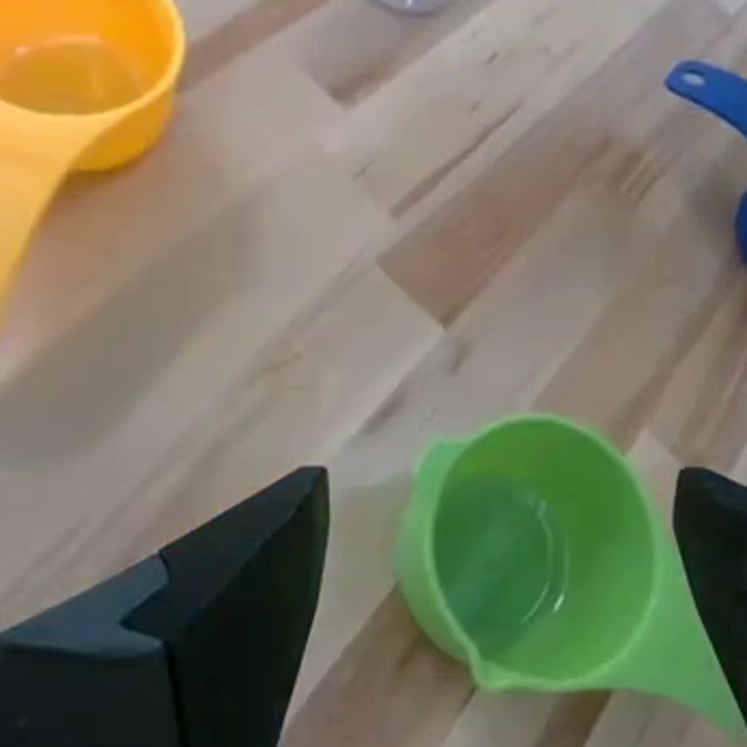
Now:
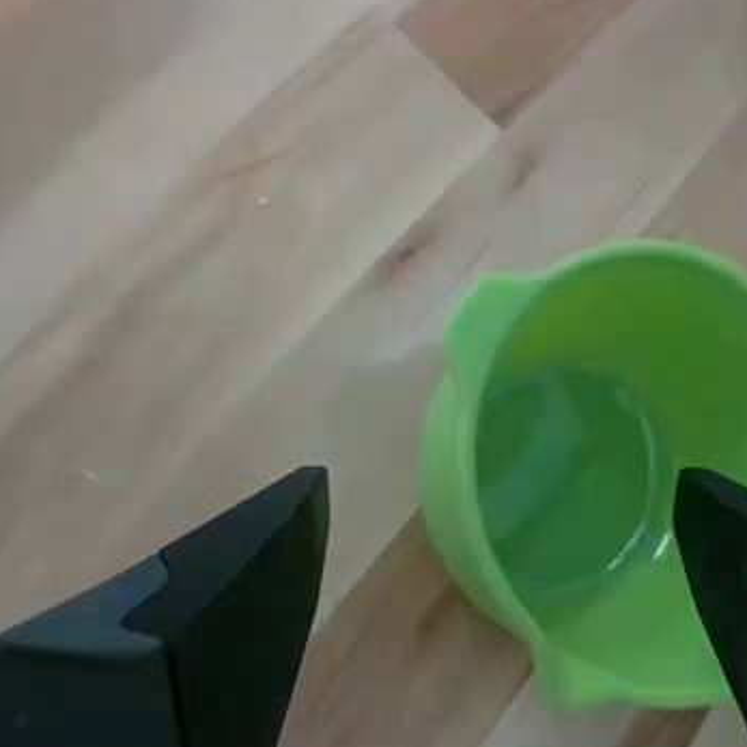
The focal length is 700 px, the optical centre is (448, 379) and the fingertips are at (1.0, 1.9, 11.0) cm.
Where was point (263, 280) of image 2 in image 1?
[293, 436]
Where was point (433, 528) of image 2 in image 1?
[407, 594]
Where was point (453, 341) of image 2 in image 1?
[421, 480]
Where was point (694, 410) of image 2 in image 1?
[574, 515]
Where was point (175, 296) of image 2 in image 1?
[237, 449]
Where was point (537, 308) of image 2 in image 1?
[469, 458]
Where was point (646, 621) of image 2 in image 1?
[549, 648]
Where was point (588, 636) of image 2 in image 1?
[511, 663]
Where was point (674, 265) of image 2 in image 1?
[549, 431]
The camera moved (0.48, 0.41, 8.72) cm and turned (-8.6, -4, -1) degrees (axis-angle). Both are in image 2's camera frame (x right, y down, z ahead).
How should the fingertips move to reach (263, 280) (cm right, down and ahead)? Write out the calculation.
Match in image 1: (293, 436)
Lens distortion: small
With the camera's turn undone = (293, 436) rotated by (8.6, 4, 1) degrees = (344, 328)
Disparity in x = 344 - 263 = 81 px
Pixels from centre = 344 - 448 = -104 px
Depth = (focal length * move right - pixels from centre * move ahead) / disparity = (700 * 0.48 - (-104) * 8.72) / 81 = (336 - (-906.88)) / 81 = 1242.88 / 81 = 15.3 cm
Right of the camera = (x - centre x) * depth / focal length = (263 - 448) * 15.3 / 700 = -4.0 cm
Down from the camera = (y - centre y) * depth / focal length = (280 - 379) * 15.3 / 700 = -2.2 cm
Offset = (right, down, depth) - fingertips = (-4.0, -2.2, 15.3) - (1.0, 1.9, 11.0) = (-5.0, -4.1, 4.3) cm
Would the fingertips close on that exact spot? no
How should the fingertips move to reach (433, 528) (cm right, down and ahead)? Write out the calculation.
Match in image 1: (407, 594)
Lens distortion: small
With the camera's turn undone = (407, 594) rotated by (8.6, 4, 1) degrees = (454, 483)
Disparity in y = 483 - 528 = -45 px
Pixels from centre = 483 - 379 = 104 px
Depth = (focal length * move down - pixels from centre * move ahead) / disparity = (700 * 0.41 - 104 * 8.72) / (-45) = (287 - 906.88) / (-45) = -619.88 / (-45) = 13.8 cm
Right of the camera = (x - centre x) * depth / focal length = (433 - 448) * 13.8 / 700 = -0.3 cm
Down from the camera = (y - centre y) * depth / focal length = (528 - 379) * 13.8 / 700 = 2.9 cm
Offset = (right, down, depth) - fingertips = (-0.3, 2.9, 13.8) - (1.0, 1.9, 11.0) = (-1.3, 1.0, 2.8) cm
Would the fingertips close on that exact spot? no
